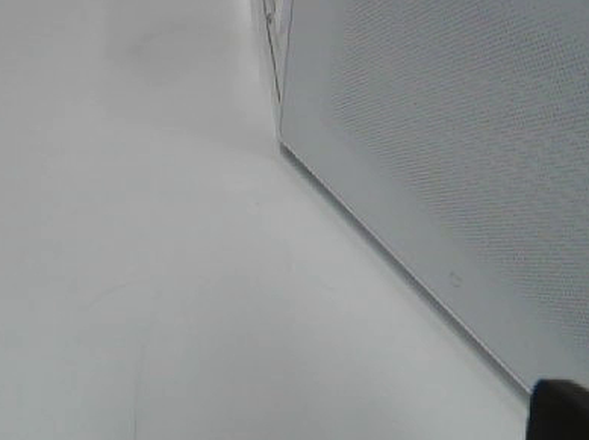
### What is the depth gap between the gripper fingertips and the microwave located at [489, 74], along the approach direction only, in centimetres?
25

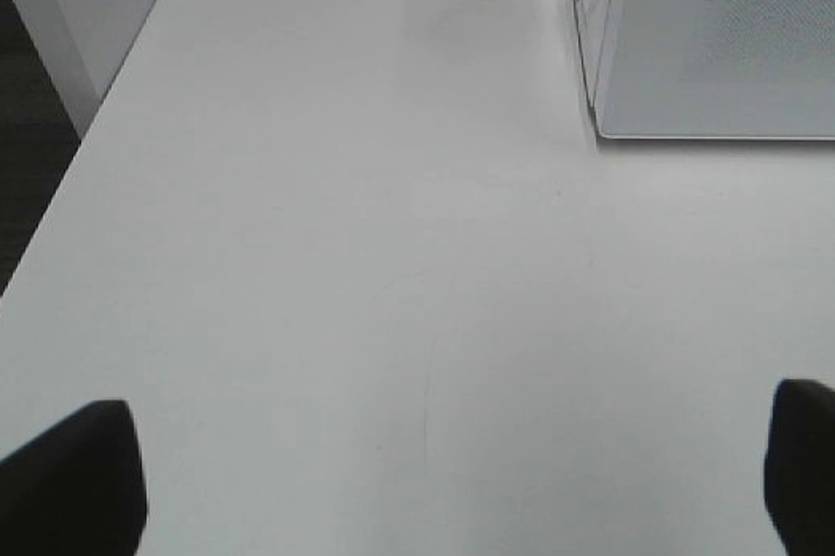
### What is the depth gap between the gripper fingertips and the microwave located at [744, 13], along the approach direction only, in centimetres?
37

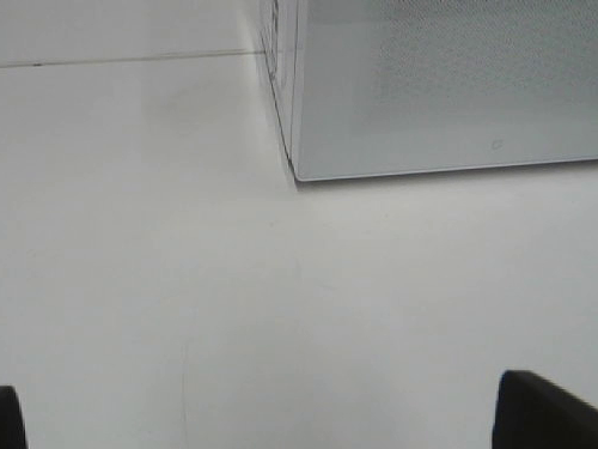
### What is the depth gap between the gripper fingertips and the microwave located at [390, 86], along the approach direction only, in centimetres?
39

